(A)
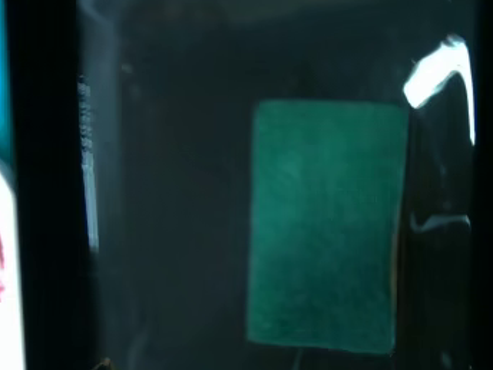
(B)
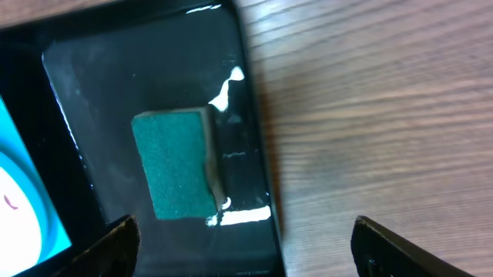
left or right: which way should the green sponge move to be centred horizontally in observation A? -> Left.
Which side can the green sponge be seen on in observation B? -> Left.
